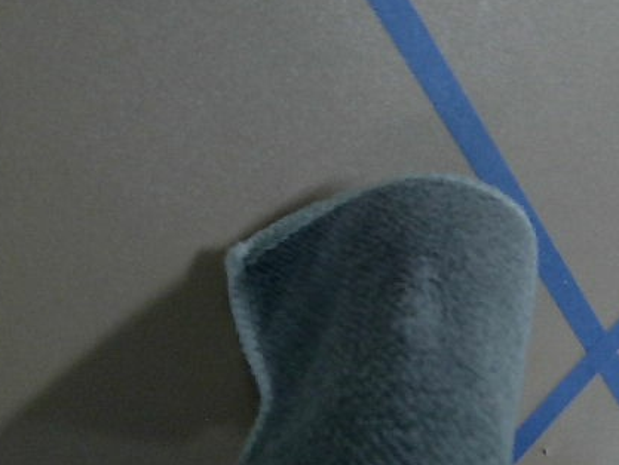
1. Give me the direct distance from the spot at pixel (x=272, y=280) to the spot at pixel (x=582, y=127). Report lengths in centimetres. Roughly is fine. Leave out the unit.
11
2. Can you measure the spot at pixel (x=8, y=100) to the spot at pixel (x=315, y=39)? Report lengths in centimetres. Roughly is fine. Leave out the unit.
7
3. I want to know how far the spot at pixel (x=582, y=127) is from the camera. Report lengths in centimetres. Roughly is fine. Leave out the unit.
21
